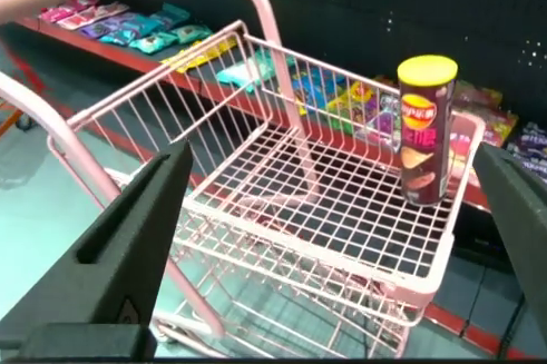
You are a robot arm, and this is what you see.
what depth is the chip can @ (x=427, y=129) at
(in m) about 0.460 m
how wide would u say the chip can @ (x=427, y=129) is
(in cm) about 6.0 cm
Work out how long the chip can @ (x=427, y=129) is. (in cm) about 21.5 cm
